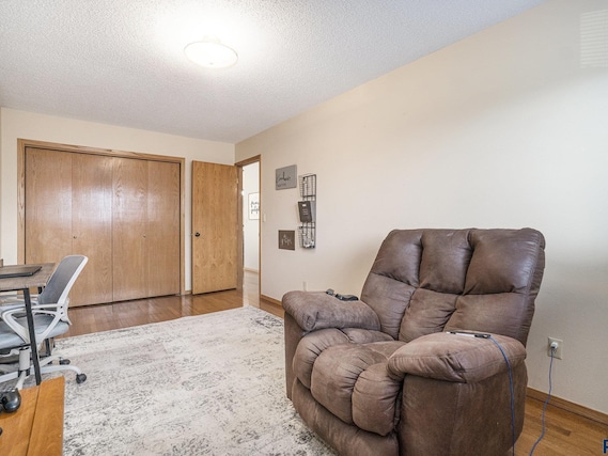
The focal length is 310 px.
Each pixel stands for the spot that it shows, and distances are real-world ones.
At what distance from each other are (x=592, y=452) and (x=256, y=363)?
1.98 m

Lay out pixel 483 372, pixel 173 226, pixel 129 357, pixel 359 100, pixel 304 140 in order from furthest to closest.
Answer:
pixel 173 226 → pixel 304 140 → pixel 359 100 → pixel 129 357 → pixel 483 372

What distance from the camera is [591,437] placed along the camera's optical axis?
1.57 m

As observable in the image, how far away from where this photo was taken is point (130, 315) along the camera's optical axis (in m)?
3.74

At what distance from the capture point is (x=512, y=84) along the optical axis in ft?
6.55

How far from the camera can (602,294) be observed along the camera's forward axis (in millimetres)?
1668

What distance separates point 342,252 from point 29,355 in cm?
255

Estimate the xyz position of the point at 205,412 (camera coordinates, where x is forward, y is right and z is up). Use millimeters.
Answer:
(1797, -562, -1058)

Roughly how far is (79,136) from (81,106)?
0.65m

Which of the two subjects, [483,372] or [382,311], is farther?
[382,311]

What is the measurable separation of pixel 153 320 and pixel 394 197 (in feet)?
9.54

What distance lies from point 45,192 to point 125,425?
3.50 metres

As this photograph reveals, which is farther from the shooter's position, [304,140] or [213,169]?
[213,169]

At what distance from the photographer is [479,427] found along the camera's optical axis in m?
1.12

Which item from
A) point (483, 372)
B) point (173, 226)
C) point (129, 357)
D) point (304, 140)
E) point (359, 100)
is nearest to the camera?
point (483, 372)

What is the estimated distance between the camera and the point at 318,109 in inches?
139

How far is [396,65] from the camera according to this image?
8.65 ft

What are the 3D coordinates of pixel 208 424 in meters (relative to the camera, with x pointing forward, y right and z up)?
(1.69, -0.51, -1.06)

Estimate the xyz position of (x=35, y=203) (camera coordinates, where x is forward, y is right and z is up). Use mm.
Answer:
(3860, -3268, 301)

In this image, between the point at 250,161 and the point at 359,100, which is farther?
the point at 250,161

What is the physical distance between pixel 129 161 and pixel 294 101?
8.51ft

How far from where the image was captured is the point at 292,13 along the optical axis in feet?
6.47

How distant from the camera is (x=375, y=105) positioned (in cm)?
289
